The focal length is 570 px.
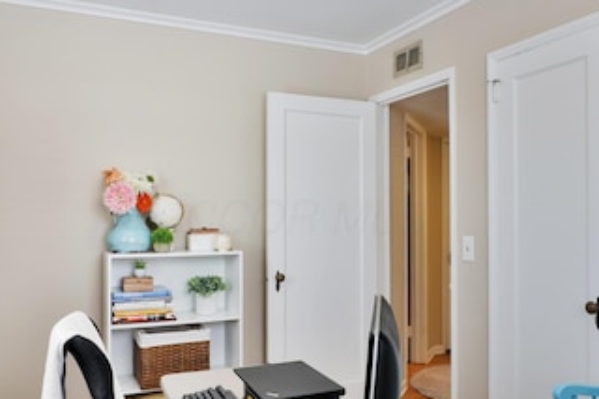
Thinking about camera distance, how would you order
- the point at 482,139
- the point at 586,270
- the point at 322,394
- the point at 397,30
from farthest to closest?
the point at 397,30 > the point at 482,139 > the point at 586,270 > the point at 322,394

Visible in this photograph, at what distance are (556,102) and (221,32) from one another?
2.04m

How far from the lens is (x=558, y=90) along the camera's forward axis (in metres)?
2.50

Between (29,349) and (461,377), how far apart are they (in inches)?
93.2

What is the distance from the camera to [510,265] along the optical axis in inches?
109

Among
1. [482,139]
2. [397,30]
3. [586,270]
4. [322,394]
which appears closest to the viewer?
[322,394]

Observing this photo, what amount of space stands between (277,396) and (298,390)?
0.26ft

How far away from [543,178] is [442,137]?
3.57 meters

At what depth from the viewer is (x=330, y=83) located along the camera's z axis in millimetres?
3936

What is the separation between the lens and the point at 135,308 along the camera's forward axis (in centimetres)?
302

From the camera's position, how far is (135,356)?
125 inches

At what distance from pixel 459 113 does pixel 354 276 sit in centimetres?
127

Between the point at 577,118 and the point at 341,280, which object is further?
the point at 341,280

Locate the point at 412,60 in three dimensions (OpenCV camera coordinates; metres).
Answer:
(0.70, -0.85, 3.50)

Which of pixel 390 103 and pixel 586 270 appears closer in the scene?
pixel 586 270

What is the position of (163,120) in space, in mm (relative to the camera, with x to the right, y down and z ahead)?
(-811, -468, 3423)

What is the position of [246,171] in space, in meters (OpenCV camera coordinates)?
(-0.34, -0.18, 3.62)

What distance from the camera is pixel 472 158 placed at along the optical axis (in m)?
3.02

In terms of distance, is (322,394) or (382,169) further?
(382,169)

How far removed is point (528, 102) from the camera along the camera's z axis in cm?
266

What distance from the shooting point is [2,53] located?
10.1 ft

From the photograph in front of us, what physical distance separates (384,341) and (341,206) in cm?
273

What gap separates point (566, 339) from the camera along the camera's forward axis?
245 cm
